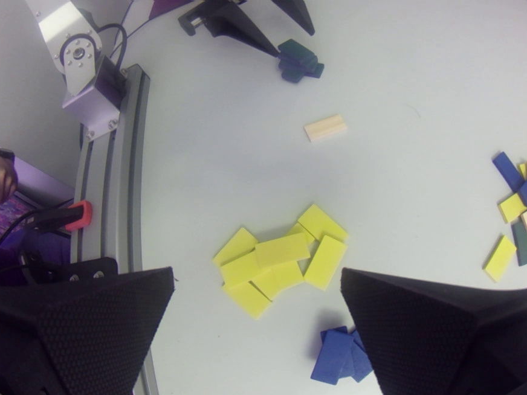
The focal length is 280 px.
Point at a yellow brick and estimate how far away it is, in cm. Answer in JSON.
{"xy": [315, 221], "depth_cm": 23.4}
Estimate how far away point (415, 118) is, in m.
0.247
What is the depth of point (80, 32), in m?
0.202
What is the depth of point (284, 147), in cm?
27.1
